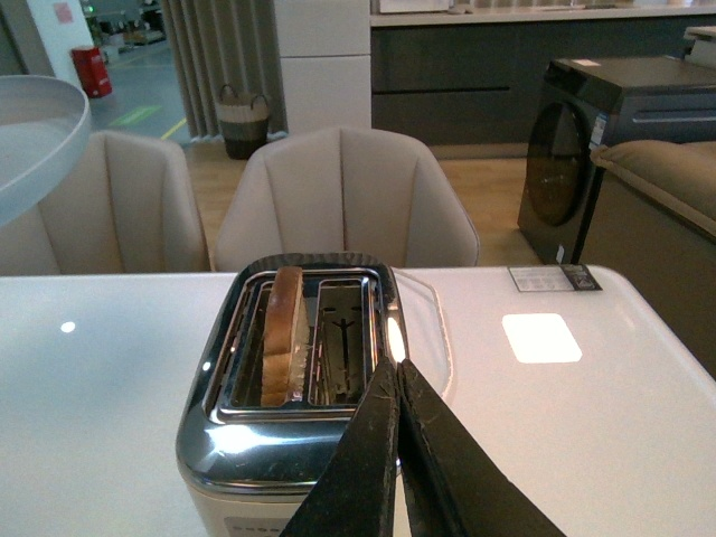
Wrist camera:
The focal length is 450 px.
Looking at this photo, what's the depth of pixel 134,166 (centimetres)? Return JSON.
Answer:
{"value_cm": 92.0}
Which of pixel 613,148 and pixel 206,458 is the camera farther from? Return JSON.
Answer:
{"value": "pixel 613,148"}
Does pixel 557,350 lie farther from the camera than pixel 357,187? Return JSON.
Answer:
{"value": false}
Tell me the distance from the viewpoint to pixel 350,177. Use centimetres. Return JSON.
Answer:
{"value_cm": 91.9}
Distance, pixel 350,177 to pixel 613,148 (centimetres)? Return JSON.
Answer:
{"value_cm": 109.8}
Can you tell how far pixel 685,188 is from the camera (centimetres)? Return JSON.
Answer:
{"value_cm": 119.2}
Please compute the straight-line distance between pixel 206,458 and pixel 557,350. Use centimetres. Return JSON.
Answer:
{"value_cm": 49.5}
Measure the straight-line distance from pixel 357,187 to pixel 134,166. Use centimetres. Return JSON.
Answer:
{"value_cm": 46.5}
